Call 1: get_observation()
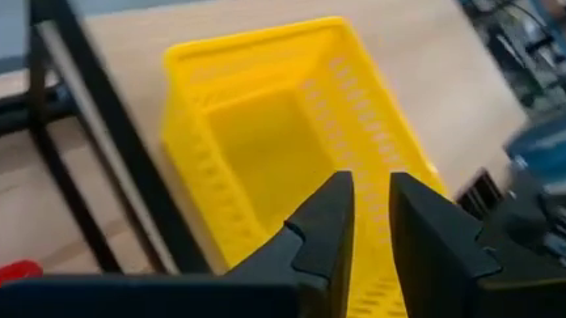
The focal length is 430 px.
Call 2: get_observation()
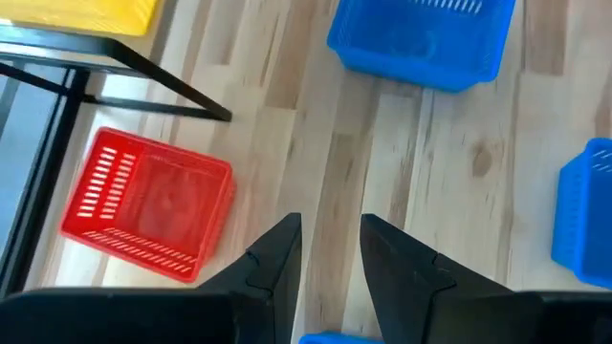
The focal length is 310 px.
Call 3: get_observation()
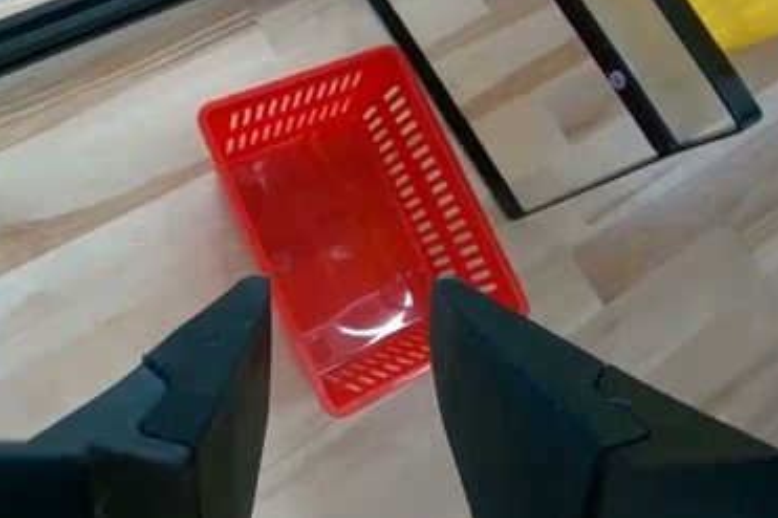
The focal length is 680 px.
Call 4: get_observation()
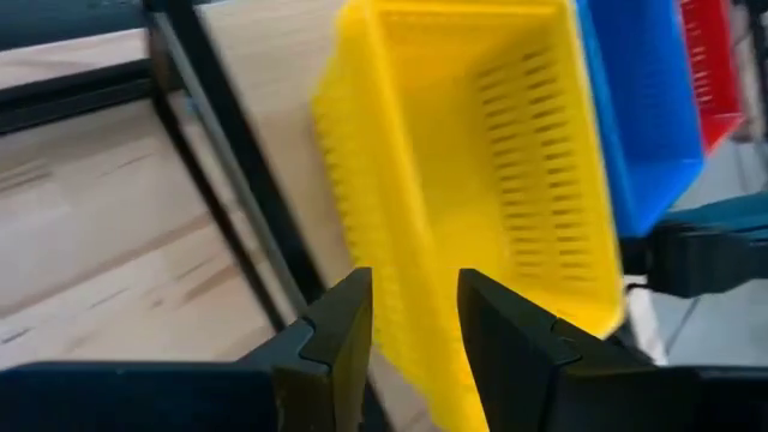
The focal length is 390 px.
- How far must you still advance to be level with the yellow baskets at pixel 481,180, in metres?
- Approximately 0.127 metres.
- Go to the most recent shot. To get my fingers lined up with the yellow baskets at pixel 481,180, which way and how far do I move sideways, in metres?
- Right by 0.045 metres.
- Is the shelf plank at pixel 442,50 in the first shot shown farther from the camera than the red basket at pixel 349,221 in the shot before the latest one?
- Yes.
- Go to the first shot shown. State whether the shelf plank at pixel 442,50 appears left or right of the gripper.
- Right.
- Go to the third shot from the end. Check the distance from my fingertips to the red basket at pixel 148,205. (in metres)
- Approximately 0.306 metres.
